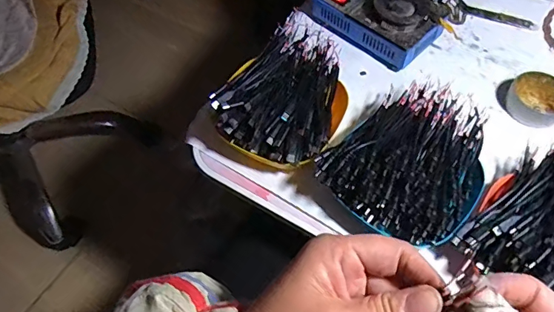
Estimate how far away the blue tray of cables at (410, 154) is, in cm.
44.8
